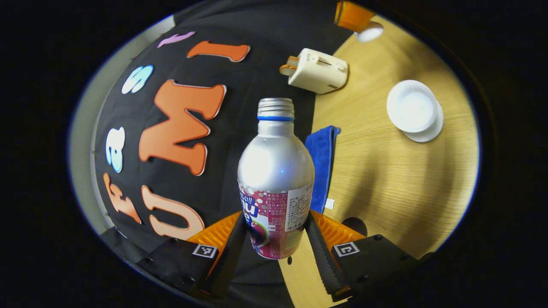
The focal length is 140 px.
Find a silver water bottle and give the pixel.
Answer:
(275,170)

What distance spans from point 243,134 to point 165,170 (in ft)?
1.036

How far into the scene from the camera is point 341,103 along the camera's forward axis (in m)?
0.301

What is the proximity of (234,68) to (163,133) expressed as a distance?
1.184 ft

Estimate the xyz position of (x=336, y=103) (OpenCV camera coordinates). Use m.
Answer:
(0.174, -0.165, 0.322)

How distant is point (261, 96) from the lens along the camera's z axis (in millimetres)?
433

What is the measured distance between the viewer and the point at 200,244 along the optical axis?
0.210 ft

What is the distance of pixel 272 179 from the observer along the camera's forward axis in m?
0.085

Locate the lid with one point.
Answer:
(369, 31)

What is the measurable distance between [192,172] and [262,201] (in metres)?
0.390

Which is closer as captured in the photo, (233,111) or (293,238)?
(293,238)

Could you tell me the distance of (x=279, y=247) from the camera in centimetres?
10.6

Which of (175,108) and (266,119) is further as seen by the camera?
(175,108)

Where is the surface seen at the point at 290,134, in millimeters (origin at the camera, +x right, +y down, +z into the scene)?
(12, -18, 95)

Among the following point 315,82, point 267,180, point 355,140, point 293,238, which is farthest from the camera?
point 315,82

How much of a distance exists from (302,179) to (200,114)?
442mm

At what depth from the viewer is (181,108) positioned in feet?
1.236

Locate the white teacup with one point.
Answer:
[412,106]

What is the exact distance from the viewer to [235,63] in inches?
14.43

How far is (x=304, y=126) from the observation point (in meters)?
0.472
